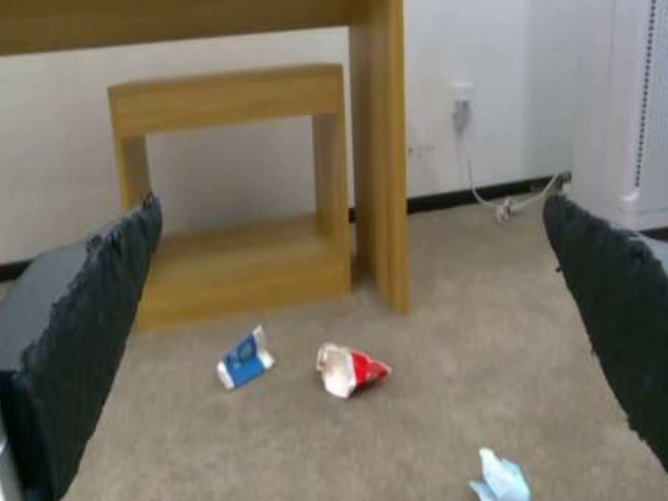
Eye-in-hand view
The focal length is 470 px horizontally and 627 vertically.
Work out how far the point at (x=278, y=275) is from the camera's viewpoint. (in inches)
Approx. 49.8in
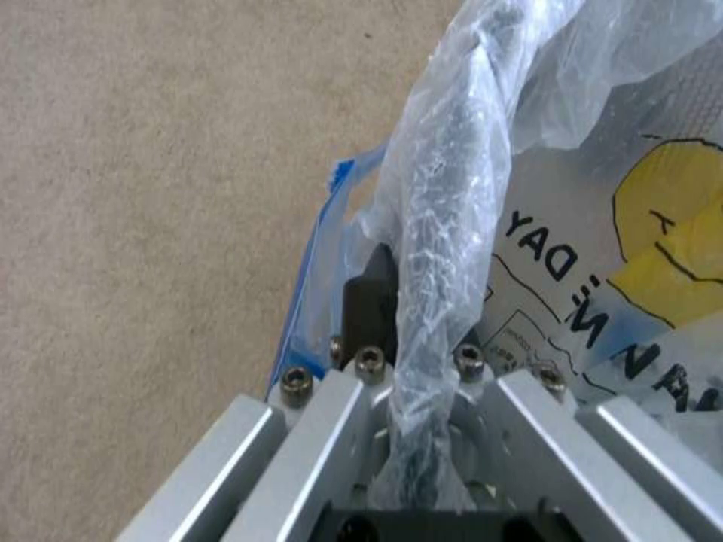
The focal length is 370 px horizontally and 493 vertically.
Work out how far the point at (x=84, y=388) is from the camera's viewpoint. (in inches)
Approx. 13.9in
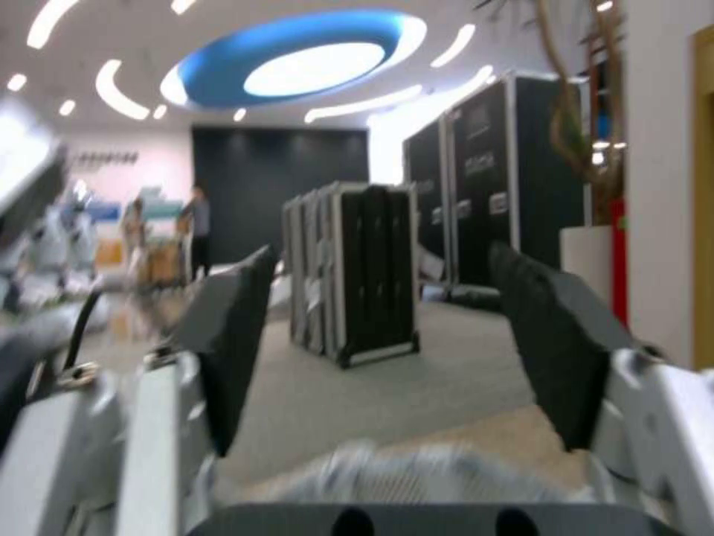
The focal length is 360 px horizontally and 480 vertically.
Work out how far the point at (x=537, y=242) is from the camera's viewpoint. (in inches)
Approx. 103.6in
